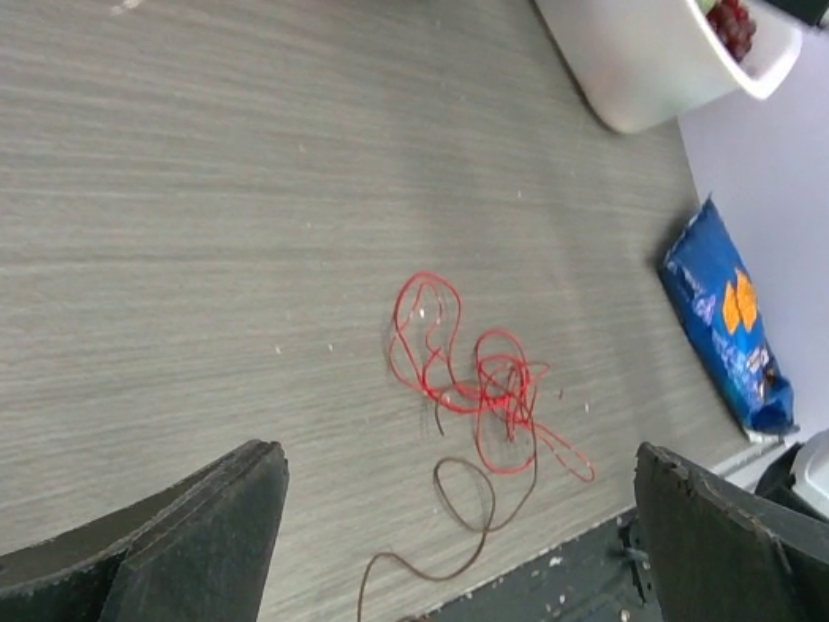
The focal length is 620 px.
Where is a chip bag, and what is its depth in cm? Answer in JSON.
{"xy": [704, 277], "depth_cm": 67.7}
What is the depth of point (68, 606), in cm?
6.9
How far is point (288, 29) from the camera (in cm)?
40.3
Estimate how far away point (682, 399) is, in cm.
66.0
